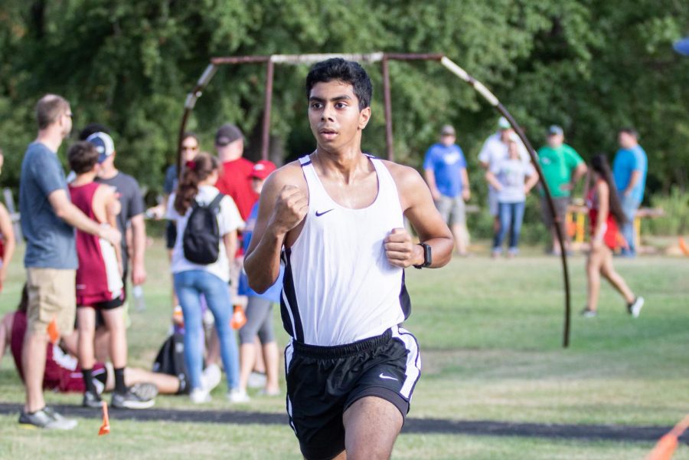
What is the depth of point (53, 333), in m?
15.922
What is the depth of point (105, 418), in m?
12.844
